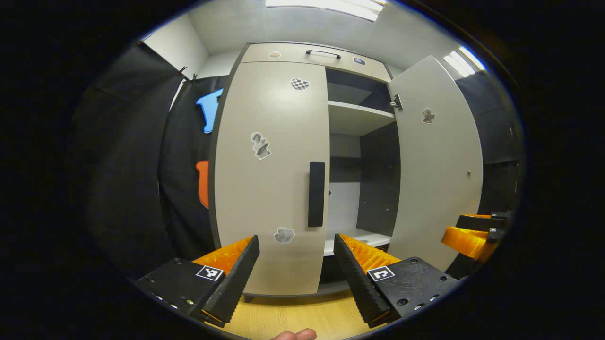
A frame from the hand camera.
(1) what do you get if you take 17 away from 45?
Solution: you get 28.
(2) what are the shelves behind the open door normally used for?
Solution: storing things
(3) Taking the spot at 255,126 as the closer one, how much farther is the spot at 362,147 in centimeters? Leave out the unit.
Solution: 28.7
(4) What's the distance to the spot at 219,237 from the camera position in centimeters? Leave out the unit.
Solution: 25.8
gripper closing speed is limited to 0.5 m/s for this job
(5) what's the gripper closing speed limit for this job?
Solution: it's limited to 0.5 m/s.
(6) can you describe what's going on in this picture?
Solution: a wide fisheye view shows a tall, pale cabinet with one door swung open and some shelves inside. gripper jaws with orange and black parts reach in from the bottom, and a bit of someone's hand shows at the lower edge. dark fabric hangs off to the left, and there are lights on the ceiling.
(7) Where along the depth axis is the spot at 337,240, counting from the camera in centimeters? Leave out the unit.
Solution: 13.7
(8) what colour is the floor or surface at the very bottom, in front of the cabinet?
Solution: it's a light yellowish wood colour.
